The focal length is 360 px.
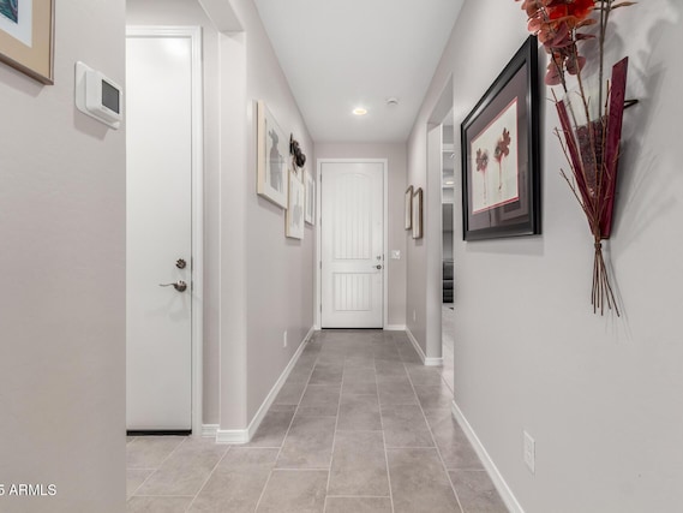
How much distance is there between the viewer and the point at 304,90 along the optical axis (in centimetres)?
341

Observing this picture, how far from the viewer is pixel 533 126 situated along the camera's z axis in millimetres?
1262

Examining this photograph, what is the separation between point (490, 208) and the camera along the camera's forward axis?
5.52ft

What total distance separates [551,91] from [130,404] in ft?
8.55

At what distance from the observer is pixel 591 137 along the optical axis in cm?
86

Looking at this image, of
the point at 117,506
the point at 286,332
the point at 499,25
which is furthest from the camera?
the point at 286,332

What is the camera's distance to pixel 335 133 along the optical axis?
15.1 feet

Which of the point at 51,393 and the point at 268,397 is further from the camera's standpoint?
the point at 268,397

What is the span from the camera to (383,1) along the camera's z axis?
2157 mm

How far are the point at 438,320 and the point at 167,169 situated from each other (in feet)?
8.49

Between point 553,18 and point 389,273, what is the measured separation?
421cm

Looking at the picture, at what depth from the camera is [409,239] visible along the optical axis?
4551 mm

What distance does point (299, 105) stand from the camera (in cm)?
374

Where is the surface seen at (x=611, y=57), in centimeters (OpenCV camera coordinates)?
(69, -51, 89)

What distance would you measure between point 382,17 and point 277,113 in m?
1.04

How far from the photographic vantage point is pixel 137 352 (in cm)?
216

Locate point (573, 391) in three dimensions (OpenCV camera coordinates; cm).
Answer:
(70, 40, 106)

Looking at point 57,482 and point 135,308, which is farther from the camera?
point 135,308

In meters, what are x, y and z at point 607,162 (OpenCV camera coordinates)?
(0.64, -0.23, 0.84)

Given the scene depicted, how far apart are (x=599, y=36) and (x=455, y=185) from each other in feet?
4.81

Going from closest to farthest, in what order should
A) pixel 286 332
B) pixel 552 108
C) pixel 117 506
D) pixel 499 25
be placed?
pixel 117 506
pixel 552 108
pixel 499 25
pixel 286 332

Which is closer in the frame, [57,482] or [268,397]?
[57,482]

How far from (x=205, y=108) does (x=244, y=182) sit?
0.52 meters
